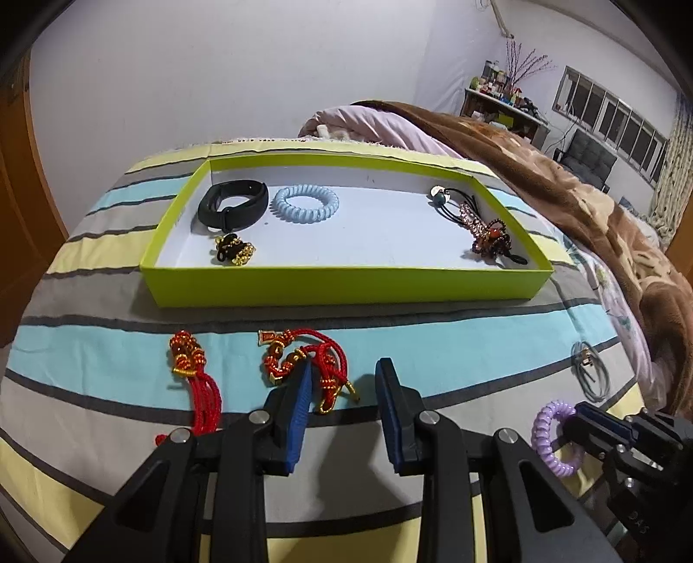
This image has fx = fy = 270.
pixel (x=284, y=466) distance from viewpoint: 65 mm
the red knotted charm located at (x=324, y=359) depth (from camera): 124 mm
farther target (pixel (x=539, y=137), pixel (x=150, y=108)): pixel (x=539, y=137)
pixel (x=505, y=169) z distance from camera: 504 mm
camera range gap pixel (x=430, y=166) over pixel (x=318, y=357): 116 mm
